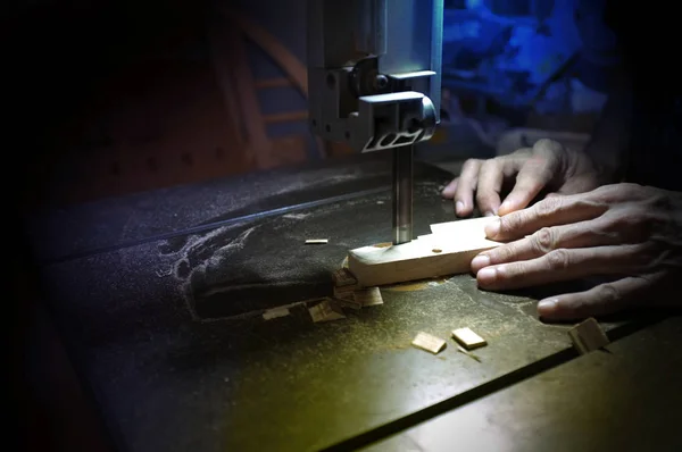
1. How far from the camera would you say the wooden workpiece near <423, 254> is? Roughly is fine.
75 cm
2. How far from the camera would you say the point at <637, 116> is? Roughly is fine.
93 cm
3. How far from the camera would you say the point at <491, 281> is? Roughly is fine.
73 cm
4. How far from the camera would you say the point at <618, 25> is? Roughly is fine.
92 cm
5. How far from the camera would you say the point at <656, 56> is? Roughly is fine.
89 cm
